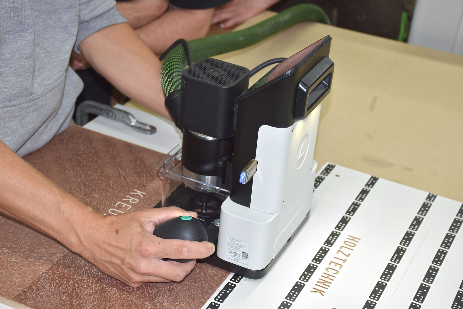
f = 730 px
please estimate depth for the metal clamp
Its depth is about 144.6 centimeters.

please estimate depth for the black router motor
Its depth is about 105.2 centimeters.

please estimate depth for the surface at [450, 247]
Its depth is about 119.8 centimeters.

